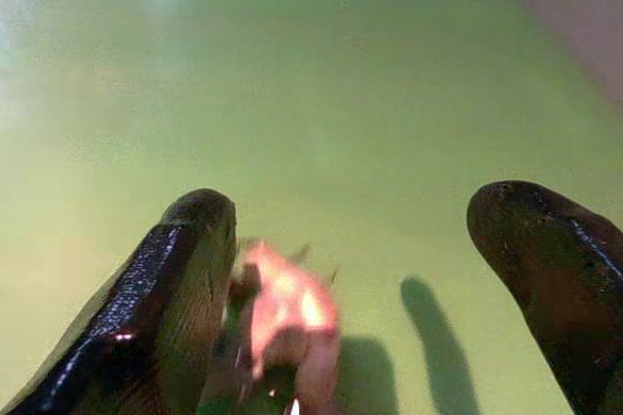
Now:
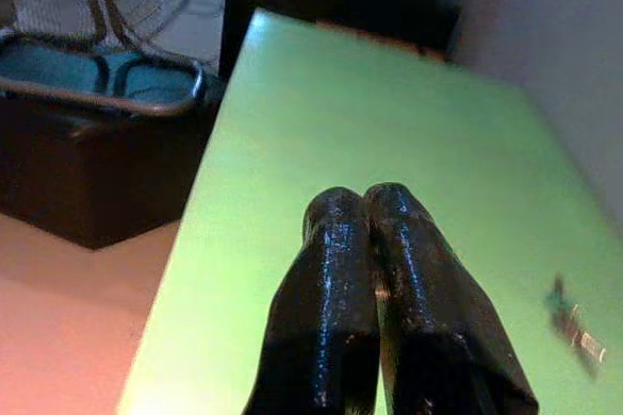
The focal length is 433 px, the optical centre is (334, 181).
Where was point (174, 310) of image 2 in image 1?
out of view
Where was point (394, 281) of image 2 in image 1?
on the gripper
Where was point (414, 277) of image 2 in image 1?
on the gripper
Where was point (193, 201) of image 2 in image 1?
out of view
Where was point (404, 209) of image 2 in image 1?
on the gripper
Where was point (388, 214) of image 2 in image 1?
on the gripper
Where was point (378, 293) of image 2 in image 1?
on the gripper
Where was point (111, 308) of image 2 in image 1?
out of view
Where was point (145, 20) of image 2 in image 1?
out of view
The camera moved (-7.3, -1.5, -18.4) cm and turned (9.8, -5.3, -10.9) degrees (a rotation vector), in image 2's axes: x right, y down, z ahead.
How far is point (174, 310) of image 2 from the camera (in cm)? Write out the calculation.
In image 1: out of view, so can't triangulate
Depth ≈ 25.6 cm
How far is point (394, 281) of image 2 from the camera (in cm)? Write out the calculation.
In image 1: it moves with the camera, so can't triangulate
Depth ≈ 6.7 cm
